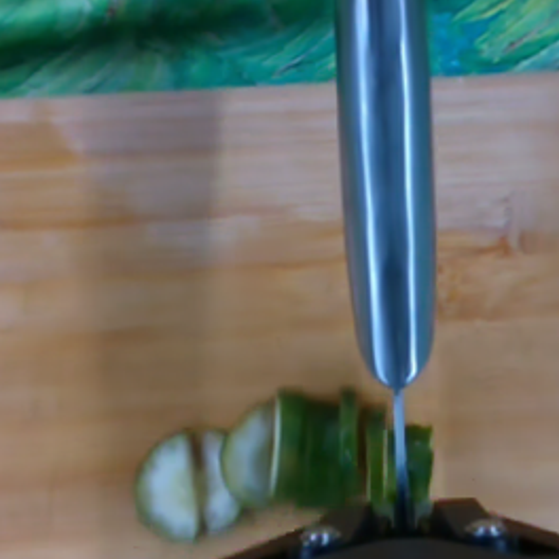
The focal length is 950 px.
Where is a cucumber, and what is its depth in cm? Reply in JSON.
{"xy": [166, 481], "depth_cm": 29.9}
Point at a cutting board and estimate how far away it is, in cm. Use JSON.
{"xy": [87, 280], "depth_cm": 30.3}
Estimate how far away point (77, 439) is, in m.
0.304
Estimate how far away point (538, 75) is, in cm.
30.6
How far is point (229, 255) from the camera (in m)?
0.304
